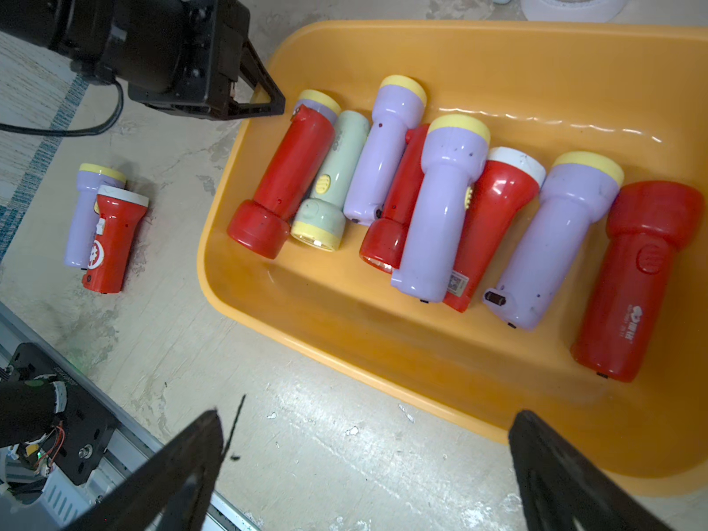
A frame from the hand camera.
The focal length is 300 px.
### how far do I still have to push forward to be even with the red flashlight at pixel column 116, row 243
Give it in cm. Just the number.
25.7

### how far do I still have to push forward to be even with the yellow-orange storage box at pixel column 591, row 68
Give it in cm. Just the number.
18.6

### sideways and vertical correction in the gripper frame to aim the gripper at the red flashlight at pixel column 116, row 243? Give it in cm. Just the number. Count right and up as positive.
(-29.7, -4.9)

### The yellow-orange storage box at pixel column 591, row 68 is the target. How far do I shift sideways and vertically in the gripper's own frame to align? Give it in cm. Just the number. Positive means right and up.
(15.8, 10.9)

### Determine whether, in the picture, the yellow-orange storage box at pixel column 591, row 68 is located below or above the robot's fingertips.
above

